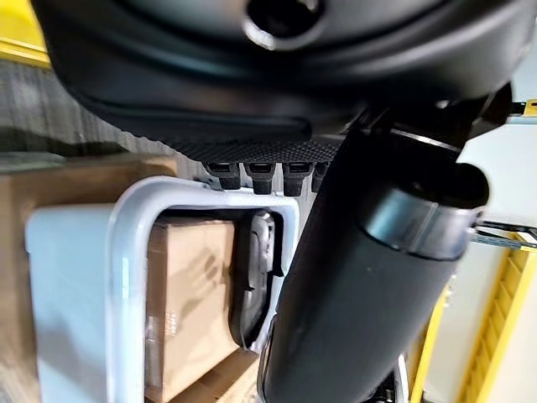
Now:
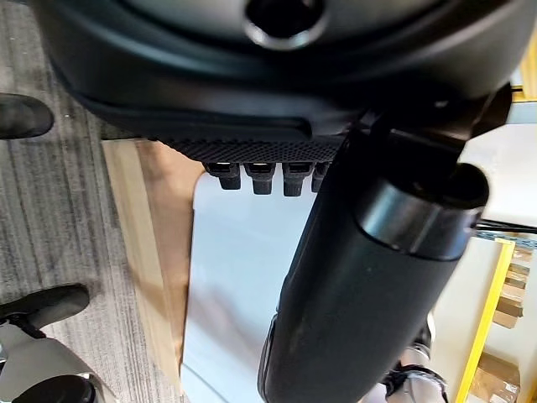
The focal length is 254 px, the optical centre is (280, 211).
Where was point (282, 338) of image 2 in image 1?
on the gripper
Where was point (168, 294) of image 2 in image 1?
[19, 345]
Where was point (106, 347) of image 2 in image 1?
out of view
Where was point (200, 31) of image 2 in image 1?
on the gripper
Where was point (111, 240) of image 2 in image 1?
out of view
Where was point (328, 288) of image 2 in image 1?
on the gripper
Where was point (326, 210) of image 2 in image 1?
on the gripper
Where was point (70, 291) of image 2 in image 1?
out of view
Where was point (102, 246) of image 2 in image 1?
out of view
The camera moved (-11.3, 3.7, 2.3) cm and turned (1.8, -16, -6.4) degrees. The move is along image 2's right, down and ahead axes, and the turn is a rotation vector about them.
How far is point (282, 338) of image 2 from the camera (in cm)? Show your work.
Match in image 1: it moves with the camera, so can't triangulate
Depth by eye ≈ 7.9 cm
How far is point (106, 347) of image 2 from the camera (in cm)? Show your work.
Match in image 1: out of view, so can't triangulate
Depth by eye ≈ 61.7 cm
